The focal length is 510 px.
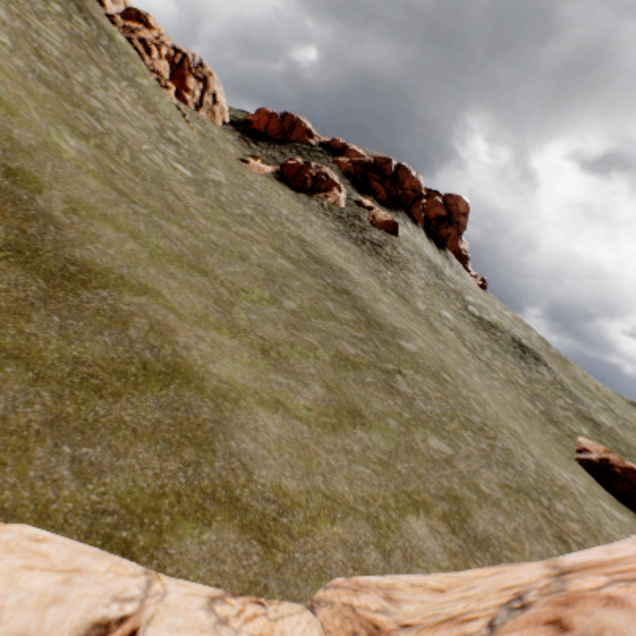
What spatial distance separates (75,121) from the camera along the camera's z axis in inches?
793

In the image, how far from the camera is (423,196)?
53.6m

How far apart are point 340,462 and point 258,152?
136ft

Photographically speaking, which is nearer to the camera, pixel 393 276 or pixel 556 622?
pixel 556 622

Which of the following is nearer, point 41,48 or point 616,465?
point 41,48

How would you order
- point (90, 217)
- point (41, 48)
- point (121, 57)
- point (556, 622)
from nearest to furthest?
1. point (556, 622)
2. point (90, 217)
3. point (41, 48)
4. point (121, 57)

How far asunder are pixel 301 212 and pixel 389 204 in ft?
50.4

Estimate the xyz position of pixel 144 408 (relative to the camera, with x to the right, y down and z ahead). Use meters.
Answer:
(-3.20, 1.65, 10.24)

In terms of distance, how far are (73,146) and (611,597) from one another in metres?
19.1

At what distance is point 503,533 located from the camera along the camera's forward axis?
555 inches

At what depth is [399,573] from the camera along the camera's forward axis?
10.6 meters

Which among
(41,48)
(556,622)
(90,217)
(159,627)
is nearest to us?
(556,622)

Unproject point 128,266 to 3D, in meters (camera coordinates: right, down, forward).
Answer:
(-4.90, -1.44, 13.94)

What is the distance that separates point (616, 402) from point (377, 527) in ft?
172

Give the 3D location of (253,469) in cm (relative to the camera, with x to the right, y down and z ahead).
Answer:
(-119, 290, 1048)

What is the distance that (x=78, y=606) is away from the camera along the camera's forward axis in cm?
636

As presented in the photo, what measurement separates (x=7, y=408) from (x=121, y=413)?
1.75 metres

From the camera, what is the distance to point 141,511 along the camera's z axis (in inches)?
332

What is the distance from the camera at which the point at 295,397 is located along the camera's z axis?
14324 mm

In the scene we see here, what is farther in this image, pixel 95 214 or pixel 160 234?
pixel 160 234

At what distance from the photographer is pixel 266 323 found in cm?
1753

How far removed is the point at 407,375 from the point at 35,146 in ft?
47.9

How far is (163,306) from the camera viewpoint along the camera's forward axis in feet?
44.3
